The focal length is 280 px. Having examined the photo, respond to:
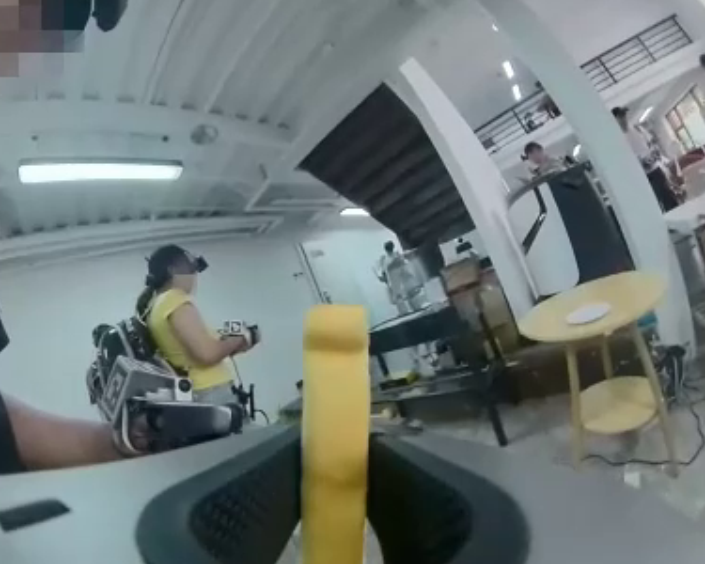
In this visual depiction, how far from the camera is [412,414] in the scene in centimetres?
219.8

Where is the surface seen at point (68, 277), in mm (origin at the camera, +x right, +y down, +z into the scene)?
(-2836, -61, 2090)

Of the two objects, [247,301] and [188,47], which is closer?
[188,47]

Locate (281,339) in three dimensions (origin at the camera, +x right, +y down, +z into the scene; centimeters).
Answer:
(-91.2, 73.7, 352.1)

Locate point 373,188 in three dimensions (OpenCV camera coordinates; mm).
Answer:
(240, -1055, 3143)

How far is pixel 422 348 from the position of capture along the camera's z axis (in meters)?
2.00

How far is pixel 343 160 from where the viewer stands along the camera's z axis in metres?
2.87

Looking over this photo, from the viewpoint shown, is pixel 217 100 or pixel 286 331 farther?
pixel 286 331

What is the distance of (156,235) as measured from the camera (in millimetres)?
2667

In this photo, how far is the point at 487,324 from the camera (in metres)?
1.73

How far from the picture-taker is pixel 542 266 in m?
1.83

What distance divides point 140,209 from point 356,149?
7.600 feet

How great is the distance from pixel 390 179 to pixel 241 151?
5.105 ft

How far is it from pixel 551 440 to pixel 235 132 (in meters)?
2.88

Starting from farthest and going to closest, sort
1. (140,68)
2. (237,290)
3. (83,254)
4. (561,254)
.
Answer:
1. (237,290)
2. (83,254)
3. (561,254)
4. (140,68)

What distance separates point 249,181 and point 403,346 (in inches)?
92.06

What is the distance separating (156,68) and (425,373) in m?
2.70

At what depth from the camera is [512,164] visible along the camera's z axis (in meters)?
5.18

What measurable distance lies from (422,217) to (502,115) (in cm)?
426.4

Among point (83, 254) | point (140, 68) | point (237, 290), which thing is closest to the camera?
point (140, 68)

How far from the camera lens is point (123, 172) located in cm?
151.7

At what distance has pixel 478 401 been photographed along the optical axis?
1899mm

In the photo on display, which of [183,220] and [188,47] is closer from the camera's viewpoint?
[188,47]
